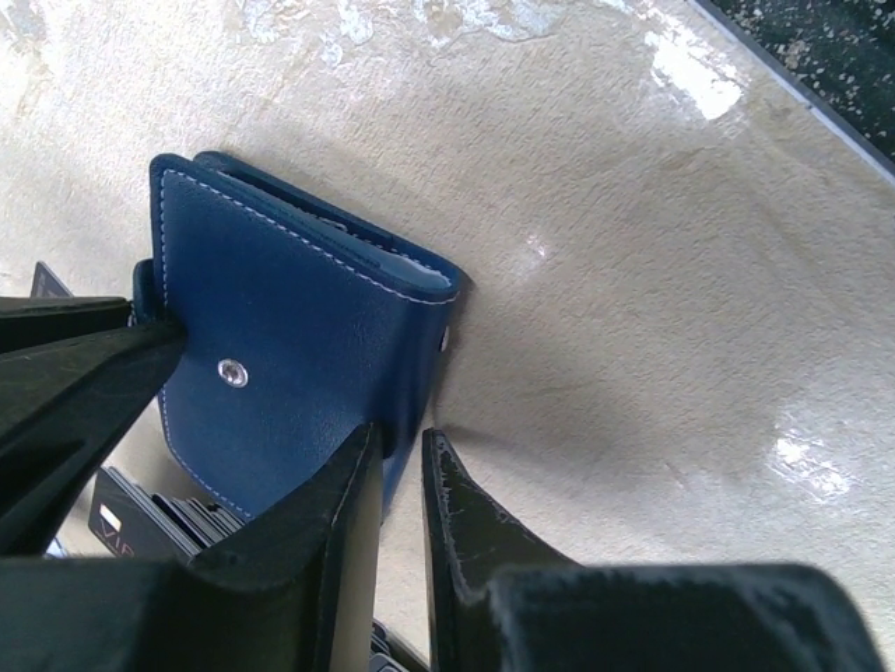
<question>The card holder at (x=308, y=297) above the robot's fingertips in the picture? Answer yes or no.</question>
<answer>yes</answer>
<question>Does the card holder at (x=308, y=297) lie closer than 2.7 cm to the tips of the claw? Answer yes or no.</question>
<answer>no</answer>
